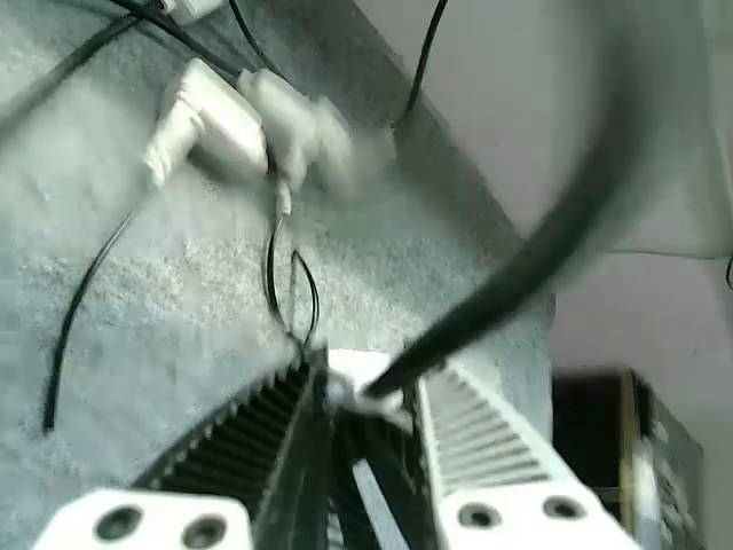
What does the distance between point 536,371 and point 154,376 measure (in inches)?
22.25

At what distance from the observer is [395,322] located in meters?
0.444

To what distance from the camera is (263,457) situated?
0.090 meters

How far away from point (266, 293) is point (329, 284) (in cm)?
6.3

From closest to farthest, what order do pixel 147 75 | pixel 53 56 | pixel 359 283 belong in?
pixel 53 56 < pixel 147 75 < pixel 359 283

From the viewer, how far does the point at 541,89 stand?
53.8 centimetres

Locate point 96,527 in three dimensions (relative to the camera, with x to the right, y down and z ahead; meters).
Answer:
(-0.036, 0.034, 0.069)

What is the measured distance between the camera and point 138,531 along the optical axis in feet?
0.225

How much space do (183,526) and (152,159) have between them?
24.7 centimetres

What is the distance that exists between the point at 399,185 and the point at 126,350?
299 millimetres

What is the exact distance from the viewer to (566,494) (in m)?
0.076

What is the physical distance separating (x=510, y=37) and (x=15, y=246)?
1.433 feet

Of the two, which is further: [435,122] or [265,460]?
[435,122]

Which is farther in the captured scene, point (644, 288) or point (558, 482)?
point (644, 288)

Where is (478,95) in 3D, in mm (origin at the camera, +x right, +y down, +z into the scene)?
(118, -191, 550)

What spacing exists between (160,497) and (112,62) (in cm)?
26.2

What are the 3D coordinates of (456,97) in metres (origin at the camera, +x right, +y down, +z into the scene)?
(0.096, -0.191, 0.556)

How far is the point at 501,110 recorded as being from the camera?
0.567 metres

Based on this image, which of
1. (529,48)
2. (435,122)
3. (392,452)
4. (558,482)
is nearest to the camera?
(558,482)

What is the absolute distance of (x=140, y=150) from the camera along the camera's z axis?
0.274m

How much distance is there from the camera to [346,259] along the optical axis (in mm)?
402

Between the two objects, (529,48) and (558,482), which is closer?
(558,482)

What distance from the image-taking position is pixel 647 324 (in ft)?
2.890
